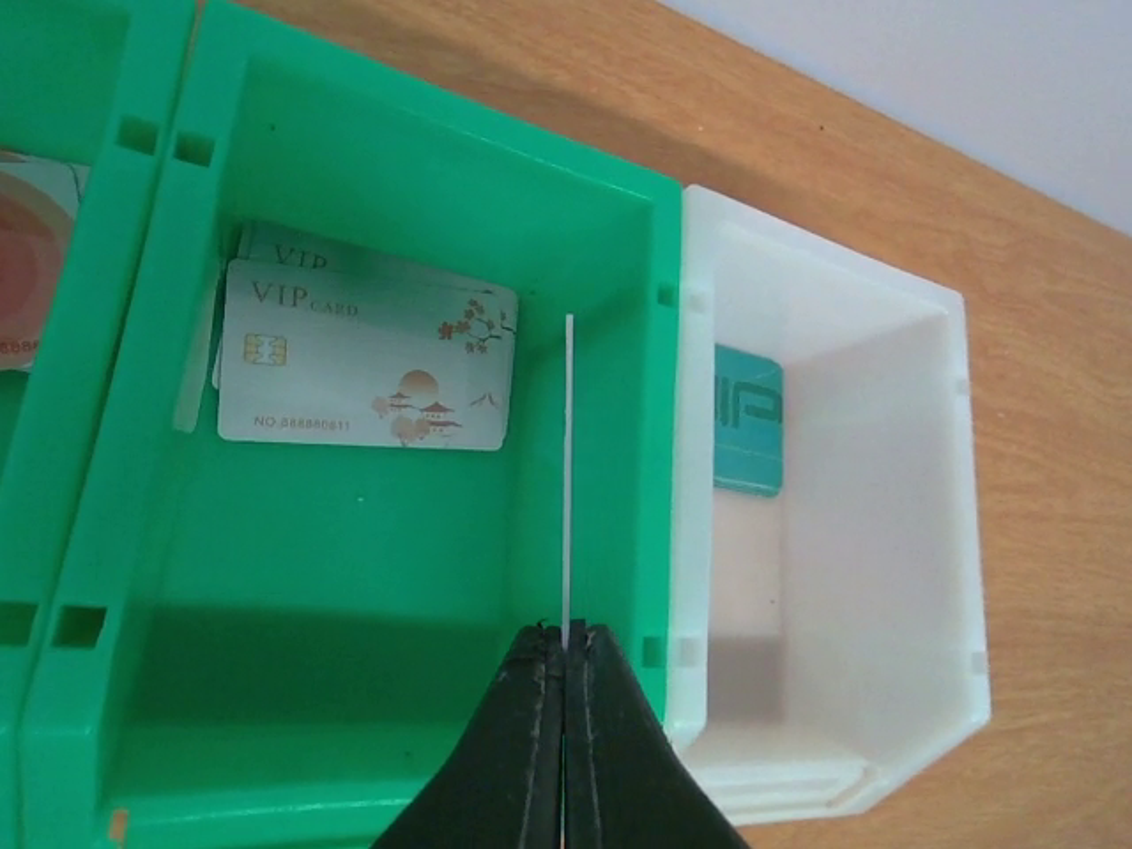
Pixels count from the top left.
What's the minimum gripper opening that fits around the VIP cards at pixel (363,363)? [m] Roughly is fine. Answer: ~0.06m
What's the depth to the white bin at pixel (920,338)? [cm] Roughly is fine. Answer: ~24cm
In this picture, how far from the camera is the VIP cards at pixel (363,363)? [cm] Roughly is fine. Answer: ~21cm
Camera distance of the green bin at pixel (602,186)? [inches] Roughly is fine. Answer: ~7in
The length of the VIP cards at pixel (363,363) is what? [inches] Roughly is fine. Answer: ~4in
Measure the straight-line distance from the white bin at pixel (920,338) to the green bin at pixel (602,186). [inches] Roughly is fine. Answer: ~5in
